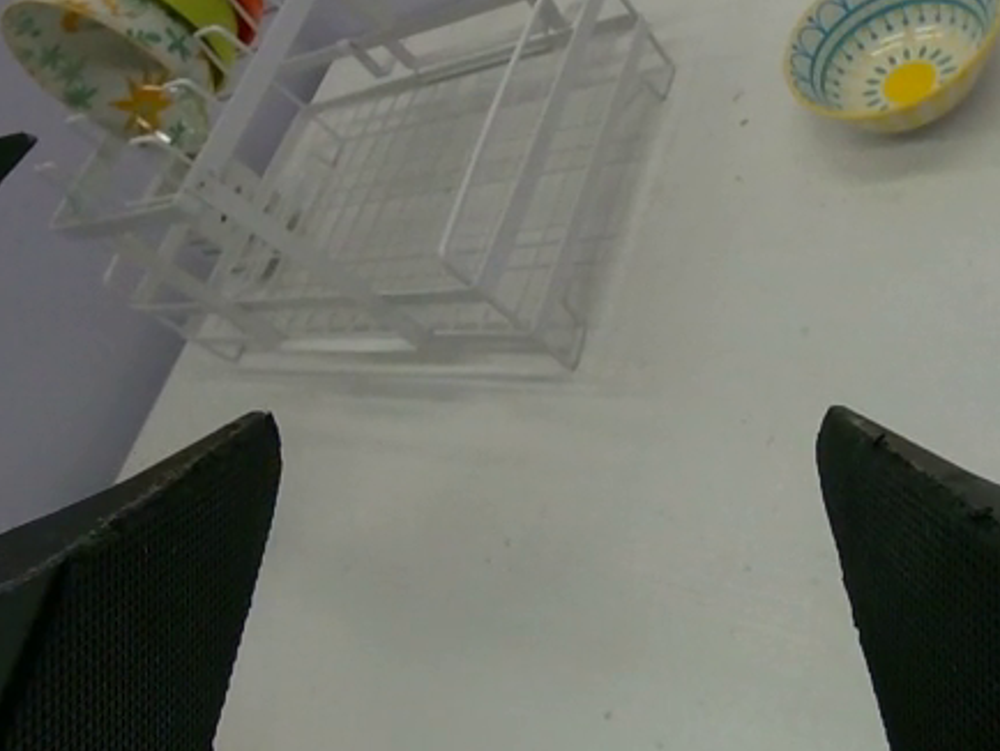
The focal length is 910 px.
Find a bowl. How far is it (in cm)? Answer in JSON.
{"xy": [890, 49], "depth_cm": 54.4}
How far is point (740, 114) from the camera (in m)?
0.606
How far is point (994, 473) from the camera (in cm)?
40.1
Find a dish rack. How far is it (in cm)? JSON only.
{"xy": [367, 252], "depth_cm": 77.7}
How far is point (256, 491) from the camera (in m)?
0.136
